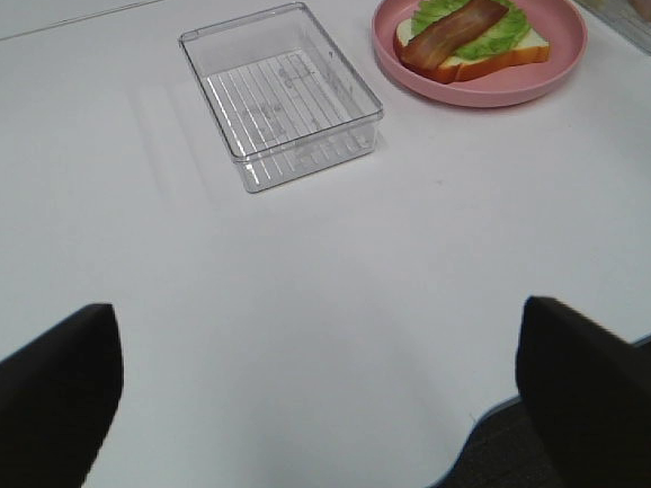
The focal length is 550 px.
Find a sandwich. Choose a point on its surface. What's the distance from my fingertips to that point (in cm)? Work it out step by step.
Where the fingertips would meet: at (317, 339), depth ≈ 12.1 cm
Sandwich: at (461, 36), depth ≈ 54.7 cm
Forward = object depth - fingertip depth = 54.7 - 12.1 = 42.6 cm
Right of the fingertips ≈ 14.1 cm
Down from the fingertips ≈ -18.5 cm
Straight-line distance = √(forward² + right² + down²) = √(42.6² + 14.1² + (-18.5)²) = 48.5 cm
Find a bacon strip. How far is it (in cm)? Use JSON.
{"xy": [434, 45], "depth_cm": 54.1}
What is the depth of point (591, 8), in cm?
62.0
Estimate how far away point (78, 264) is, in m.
0.433
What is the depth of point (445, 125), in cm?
51.5
